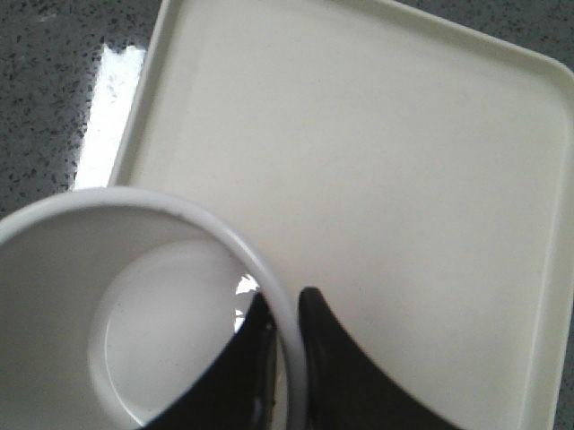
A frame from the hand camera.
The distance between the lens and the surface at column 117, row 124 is 20 cm.
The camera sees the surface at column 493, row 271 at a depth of 22 cm.
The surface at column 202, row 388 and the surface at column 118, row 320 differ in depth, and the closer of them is the surface at column 202, row 388.
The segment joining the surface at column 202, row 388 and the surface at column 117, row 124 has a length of 15 cm.
